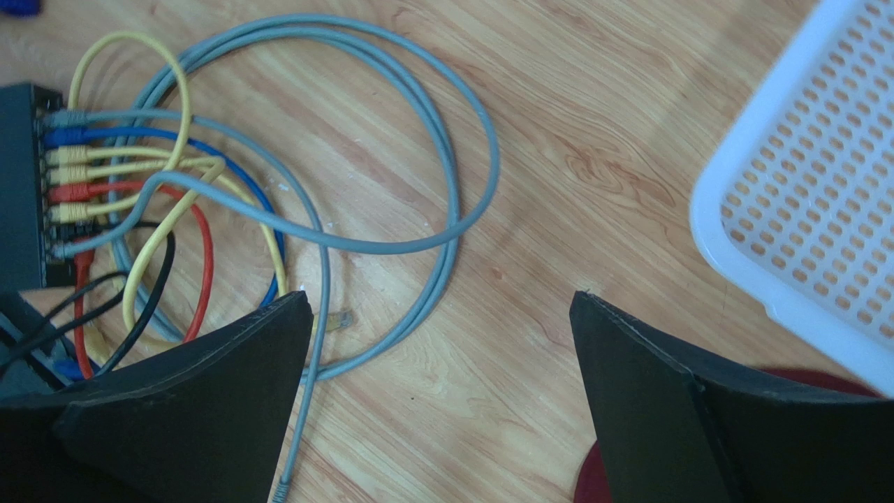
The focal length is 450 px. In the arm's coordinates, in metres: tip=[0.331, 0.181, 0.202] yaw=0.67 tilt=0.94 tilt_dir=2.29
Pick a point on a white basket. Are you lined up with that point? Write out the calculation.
White basket: at (793, 196)
Where the gripper would land if lowered straight down: (462, 287)
Offset right in the picture ≈ 0.226 m
Offset up in the picture ≈ 0.060 m
Picture right, in the arm's axes = (cos(yaw), sin(yaw)) = (cos(0.67), sin(0.67)) = (0.784, 0.621)
Picture up, in the arm's axes = (-sin(yaw), cos(yaw)) = (-0.621, 0.784)
Move = offset right × picture right + offset up × picture up = 0.226 × (0.784, 0.621) + 0.060 × (-0.621, 0.784) = (0.140, 0.187) m
Goal = tip + move = (0.331, 0.181) + (0.140, 0.187) = (0.471, 0.368) m
Length of the move = √(0.140² + 0.187²) = 0.234 m
Lined up (within 0.02 m)? 0.234 ≥ 0.02, so no
